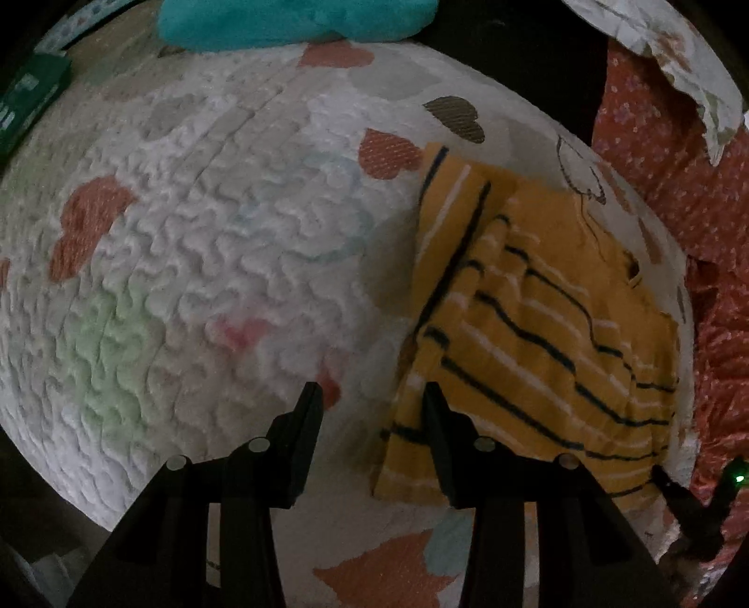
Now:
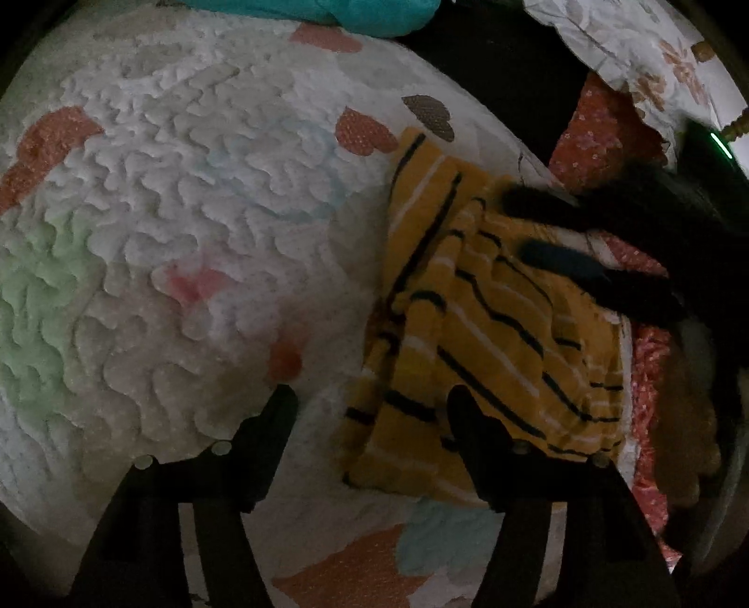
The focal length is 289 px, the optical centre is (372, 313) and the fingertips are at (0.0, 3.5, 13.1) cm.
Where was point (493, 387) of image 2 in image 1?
[521, 404]
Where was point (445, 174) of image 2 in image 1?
[471, 187]
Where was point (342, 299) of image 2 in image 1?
[375, 332]
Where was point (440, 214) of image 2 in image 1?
[466, 236]
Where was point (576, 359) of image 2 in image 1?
[615, 367]
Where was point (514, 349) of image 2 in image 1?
[542, 366]
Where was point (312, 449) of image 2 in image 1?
[351, 465]
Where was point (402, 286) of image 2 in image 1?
[427, 319]
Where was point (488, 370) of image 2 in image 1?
[514, 388]
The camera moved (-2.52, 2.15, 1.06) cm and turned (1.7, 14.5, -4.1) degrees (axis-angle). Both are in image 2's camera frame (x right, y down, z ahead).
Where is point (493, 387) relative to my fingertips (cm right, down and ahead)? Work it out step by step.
Same point in image 1: (521, 404)
Lens distortion: too large to triangulate
Depth ≈ 14.2 cm
Right of the camera ≈ 6.5 cm
Down from the camera ≈ 3.9 cm
From the fingertips = (right, down, depth) - fingertips = (6.5, 3.9, 14.2) - (0.0, 3.5, 13.1) = (6.5, 0.4, 1.1) cm
Would closing now pinch that exact spot? no
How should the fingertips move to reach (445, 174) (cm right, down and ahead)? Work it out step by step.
Same point in image 1: (471, 187)
Lens distortion: too large to triangulate
Depth ≈ 19.7 cm
Right of the camera ≈ 5.6 cm
Down from the camera ≈ -10.7 cm
From the fingertips = (right, down, depth) - fingertips = (5.6, -10.7, 19.7) - (0.0, 3.5, 13.1) = (5.6, -14.2, 6.6) cm
Would closing now pinch that exact spot? no
